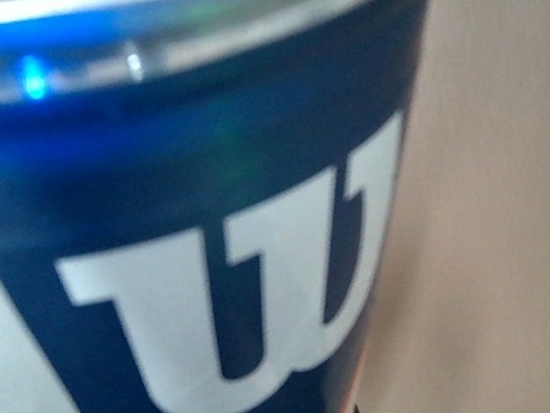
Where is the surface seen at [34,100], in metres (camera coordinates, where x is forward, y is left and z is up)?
(0.063, 0.029, 0.013)

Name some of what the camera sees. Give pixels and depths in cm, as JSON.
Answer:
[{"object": "canister", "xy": [184, 249], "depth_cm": 6.9}]

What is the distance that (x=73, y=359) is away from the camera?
0.070 meters

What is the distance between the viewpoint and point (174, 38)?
67 millimetres

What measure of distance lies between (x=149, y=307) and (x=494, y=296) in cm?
21.5

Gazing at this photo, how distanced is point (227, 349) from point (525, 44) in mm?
233

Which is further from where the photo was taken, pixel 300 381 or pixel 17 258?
pixel 300 381

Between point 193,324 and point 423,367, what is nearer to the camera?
point 193,324

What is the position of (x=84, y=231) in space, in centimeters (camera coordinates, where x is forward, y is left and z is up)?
(6.5, 2.3, -0.3)

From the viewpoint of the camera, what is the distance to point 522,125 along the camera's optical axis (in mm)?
252

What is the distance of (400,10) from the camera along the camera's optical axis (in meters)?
0.150

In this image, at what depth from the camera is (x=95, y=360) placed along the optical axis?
71 millimetres

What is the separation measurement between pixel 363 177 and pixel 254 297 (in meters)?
0.024

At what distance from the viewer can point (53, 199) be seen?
0.210ft

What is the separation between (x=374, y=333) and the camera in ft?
0.857

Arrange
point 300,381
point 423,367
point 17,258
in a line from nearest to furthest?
point 17,258
point 300,381
point 423,367

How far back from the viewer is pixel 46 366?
0.230 ft

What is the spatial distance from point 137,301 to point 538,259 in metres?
0.222
